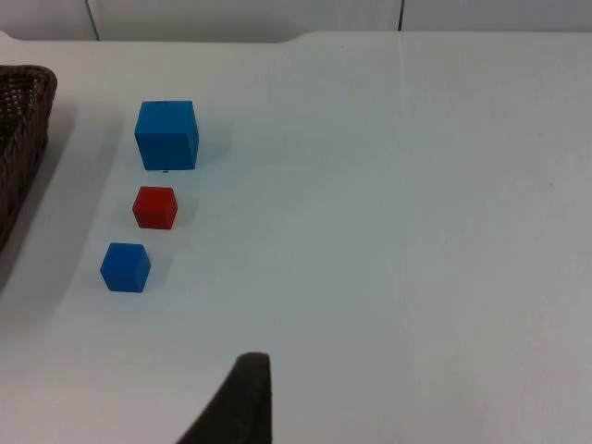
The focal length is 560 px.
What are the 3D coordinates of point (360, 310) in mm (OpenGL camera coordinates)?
(53, -58, -455)

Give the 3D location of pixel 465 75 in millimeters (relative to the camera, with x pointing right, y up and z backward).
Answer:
(199, 190, -663)

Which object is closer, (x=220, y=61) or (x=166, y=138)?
(x=166, y=138)

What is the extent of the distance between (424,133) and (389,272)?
0.19 m

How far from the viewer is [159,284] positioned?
477 millimetres

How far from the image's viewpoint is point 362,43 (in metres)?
0.71

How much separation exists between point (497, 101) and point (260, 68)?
0.28 metres

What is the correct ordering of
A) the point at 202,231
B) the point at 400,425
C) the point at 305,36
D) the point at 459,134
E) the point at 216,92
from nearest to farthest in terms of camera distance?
the point at 400,425, the point at 202,231, the point at 459,134, the point at 216,92, the point at 305,36

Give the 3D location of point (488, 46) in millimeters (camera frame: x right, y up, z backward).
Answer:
(239, 236, -701)

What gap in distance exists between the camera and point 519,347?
0.43 m

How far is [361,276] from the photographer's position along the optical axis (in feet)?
1.56

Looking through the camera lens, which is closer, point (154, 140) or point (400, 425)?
point (400, 425)

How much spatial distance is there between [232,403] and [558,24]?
2.572 feet

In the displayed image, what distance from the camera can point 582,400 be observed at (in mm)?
402

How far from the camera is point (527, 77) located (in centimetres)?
65.8

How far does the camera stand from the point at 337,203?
53.4cm

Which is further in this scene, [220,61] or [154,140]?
[220,61]

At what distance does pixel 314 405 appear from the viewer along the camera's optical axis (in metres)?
0.40

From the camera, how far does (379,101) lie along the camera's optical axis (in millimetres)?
635

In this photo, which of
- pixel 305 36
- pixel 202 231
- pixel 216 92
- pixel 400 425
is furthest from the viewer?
pixel 305 36

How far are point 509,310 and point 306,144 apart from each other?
0.26 metres

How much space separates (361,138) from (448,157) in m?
0.09

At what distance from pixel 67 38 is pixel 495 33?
1.839ft
